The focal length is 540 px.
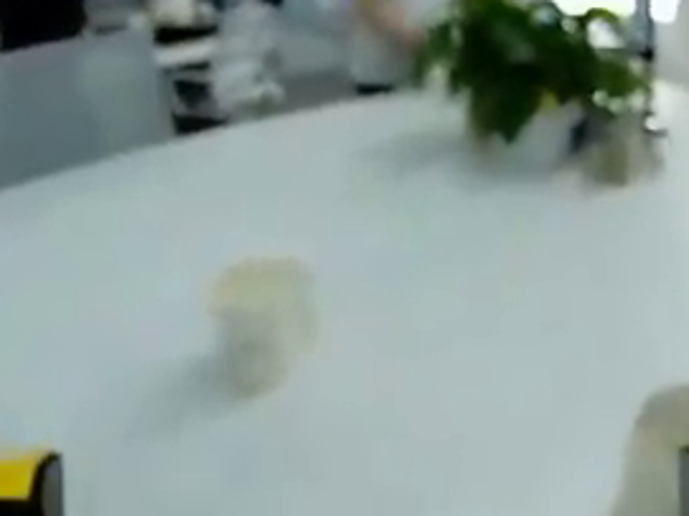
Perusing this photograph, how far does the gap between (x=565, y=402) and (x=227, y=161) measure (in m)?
0.738

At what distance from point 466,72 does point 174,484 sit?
721 mm

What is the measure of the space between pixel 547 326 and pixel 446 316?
95 millimetres

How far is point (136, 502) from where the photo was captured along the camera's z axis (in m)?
0.313

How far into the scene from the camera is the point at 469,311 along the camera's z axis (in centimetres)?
50.0

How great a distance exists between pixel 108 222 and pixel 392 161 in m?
0.475

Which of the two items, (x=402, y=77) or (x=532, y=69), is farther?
(x=402, y=77)

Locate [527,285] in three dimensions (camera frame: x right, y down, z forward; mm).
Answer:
(187, 30, 533)

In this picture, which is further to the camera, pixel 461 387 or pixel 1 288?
pixel 1 288

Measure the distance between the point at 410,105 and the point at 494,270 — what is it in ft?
2.770

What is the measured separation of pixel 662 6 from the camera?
14.605ft

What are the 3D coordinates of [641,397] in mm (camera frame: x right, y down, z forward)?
(231, 113, 370)

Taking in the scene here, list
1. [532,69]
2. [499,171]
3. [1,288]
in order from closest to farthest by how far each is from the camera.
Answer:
[1,288] → [532,69] → [499,171]

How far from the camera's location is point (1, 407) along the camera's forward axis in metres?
0.382

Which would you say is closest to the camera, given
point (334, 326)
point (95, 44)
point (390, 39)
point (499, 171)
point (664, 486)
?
point (664, 486)

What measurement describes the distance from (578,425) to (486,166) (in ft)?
1.925

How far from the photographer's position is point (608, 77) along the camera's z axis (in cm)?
73.0

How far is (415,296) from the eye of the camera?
528mm

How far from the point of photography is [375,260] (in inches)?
23.58

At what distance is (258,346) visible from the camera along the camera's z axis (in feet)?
1.286

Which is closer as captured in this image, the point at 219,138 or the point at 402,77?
the point at 219,138

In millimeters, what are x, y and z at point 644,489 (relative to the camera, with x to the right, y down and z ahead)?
(145, 116, 219)

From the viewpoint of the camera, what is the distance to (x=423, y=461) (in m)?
0.342
